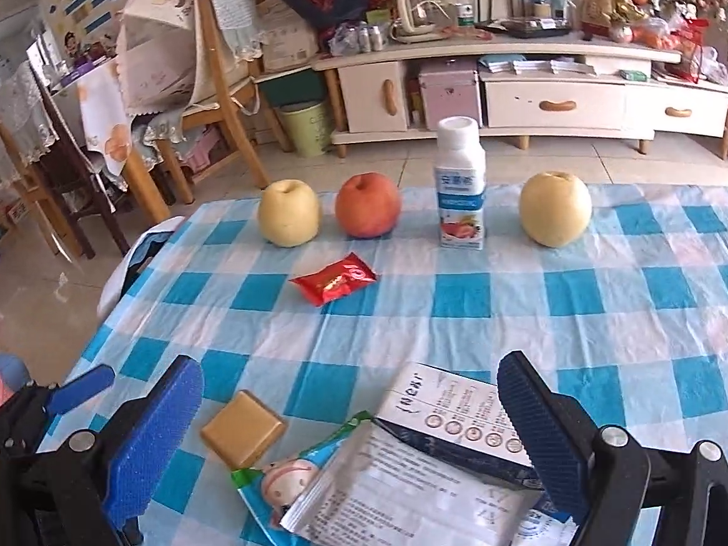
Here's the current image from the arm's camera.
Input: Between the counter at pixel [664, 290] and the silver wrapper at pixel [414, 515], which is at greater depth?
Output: the counter
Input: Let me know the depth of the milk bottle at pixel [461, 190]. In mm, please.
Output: 358 mm
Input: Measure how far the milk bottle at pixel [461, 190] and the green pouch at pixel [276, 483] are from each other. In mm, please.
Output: 299 mm
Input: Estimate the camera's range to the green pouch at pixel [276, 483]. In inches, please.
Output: 8.9 in
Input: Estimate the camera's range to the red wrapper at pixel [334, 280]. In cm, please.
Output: 37.5 cm
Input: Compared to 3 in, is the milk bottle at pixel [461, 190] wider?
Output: no
